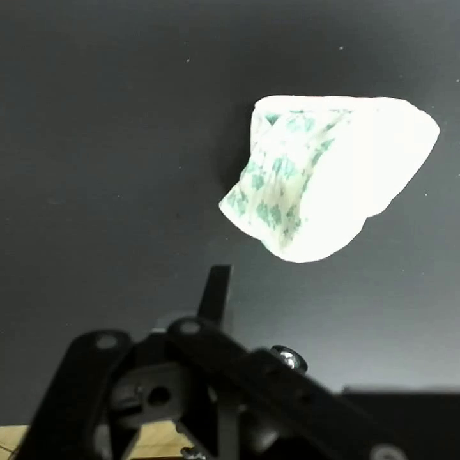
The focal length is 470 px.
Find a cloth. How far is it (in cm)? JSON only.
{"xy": [340, 147], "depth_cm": 32.1}
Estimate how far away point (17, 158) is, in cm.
41.9
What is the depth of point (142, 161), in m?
0.423
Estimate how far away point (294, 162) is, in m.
0.347
